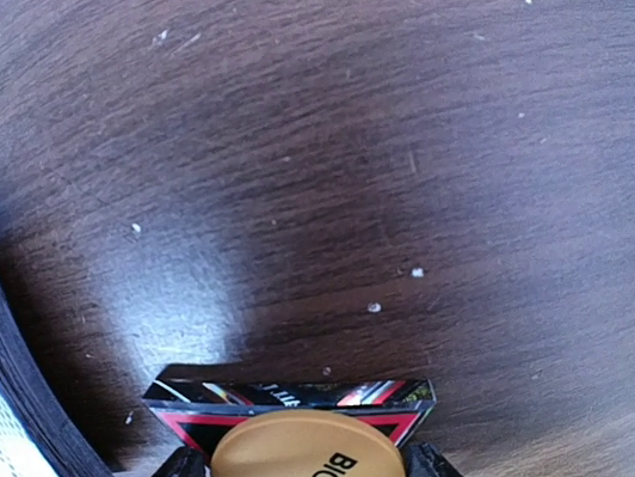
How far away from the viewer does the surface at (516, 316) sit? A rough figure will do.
0.09 m from the camera.
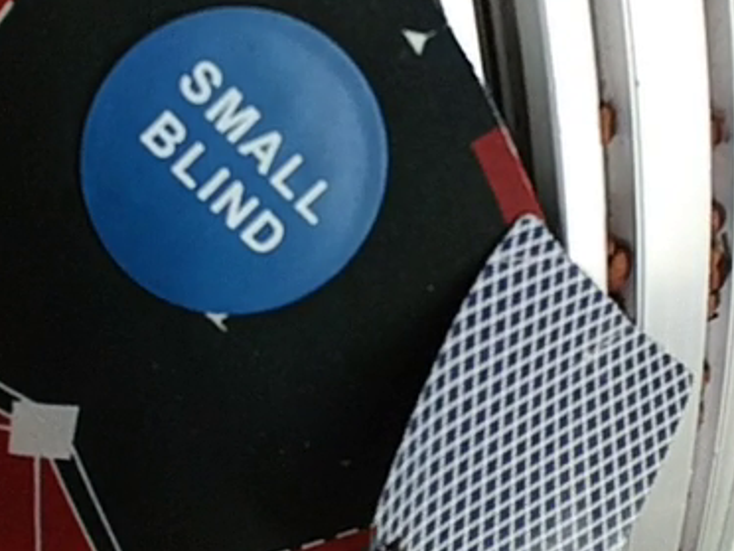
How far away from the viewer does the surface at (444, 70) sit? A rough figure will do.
0.11 m from the camera.
